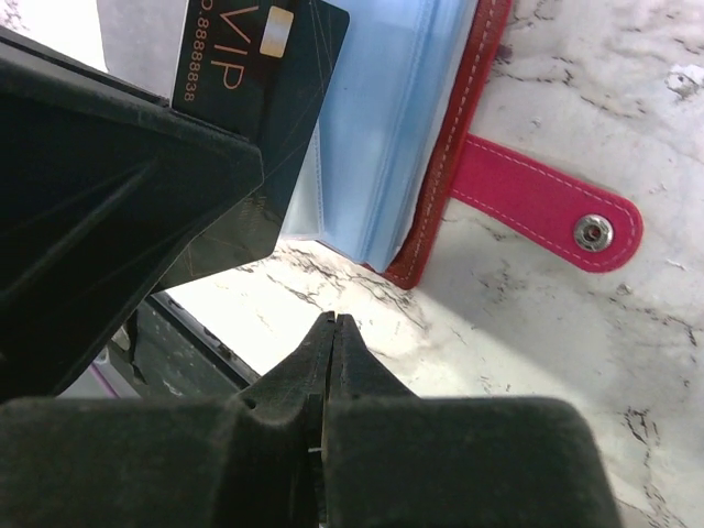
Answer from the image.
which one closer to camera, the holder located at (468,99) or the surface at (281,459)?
surface at (281,459)
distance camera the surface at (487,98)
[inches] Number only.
5
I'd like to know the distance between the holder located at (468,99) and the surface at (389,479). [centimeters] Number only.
12
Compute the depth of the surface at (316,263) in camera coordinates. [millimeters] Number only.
200
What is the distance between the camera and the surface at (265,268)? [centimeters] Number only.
22
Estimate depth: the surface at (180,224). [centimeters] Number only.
10
